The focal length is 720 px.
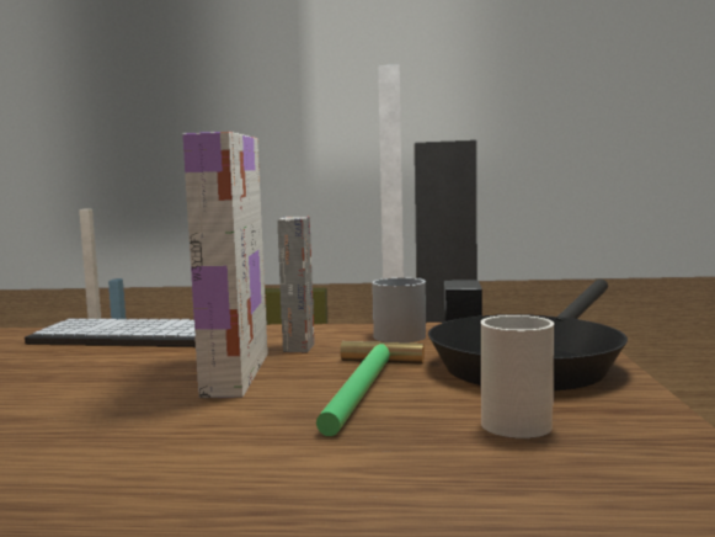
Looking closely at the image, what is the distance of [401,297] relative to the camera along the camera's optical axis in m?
1.069

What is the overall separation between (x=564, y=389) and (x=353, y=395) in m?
0.250

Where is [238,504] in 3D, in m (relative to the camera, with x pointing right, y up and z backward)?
(-0.095, -0.187, -0.566)

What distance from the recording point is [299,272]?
1.018 m

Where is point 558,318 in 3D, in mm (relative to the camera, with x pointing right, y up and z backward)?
(276, -69, -1020)

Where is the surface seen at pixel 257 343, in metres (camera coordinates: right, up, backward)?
(-0.132, -0.098, -0.946)

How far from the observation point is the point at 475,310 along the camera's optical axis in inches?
42.42

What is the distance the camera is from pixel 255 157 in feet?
3.157

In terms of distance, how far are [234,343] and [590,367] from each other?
404mm

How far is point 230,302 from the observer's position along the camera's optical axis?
0.818 meters

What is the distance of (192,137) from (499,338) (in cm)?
39.3

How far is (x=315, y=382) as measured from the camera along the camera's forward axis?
2.918 ft

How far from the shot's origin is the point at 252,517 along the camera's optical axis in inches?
21.41

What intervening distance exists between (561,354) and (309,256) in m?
0.371

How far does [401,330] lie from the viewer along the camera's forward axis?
3.531ft

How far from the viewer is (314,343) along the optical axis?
107.8cm

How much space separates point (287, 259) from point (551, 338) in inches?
17.01
